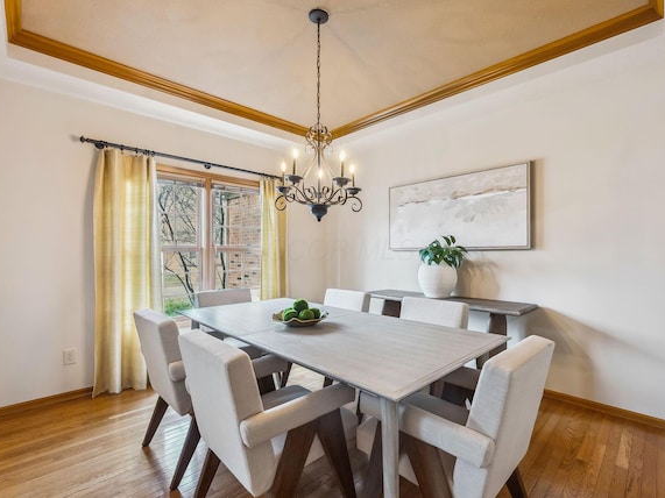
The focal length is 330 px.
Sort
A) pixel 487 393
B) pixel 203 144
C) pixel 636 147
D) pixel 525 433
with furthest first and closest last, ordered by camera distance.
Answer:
pixel 203 144 > pixel 636 147 > pixel 525 433 > pixel 487 393

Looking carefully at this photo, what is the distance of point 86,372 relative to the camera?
9.14 ft

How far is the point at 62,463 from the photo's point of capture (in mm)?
1903

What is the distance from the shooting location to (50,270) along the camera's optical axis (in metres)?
2.63

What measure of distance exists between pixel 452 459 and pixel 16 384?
3.05 meters

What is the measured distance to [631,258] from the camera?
89.6 inches

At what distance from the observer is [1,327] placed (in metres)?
2.45

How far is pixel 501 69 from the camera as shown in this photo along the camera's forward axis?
240 centimetres

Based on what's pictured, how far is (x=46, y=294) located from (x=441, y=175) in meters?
3.54

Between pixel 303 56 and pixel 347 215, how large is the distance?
85.5 inches

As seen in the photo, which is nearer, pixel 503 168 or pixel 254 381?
pixel 254 381

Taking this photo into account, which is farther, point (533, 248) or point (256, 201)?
point (256, 201)

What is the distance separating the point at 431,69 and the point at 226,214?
2491 mm

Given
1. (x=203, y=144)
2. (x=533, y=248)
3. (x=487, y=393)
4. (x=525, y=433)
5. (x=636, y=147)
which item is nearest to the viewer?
(x=487, y=393)

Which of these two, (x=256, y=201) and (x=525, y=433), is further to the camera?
(x=256, y=201)

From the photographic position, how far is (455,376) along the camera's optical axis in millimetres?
1749

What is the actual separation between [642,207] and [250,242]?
3514 mm

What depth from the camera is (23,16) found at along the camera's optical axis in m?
1.96

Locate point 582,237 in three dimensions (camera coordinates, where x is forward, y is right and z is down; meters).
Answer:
(2.47, 1.90, -0.08)

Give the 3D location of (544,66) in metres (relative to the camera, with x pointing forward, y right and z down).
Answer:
(2.29, 1.48, -1.27)

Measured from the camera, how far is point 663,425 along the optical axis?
7.09 feet

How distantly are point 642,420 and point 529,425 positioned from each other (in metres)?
1.72

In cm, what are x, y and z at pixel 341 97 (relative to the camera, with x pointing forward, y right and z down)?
(295, 9, -135)
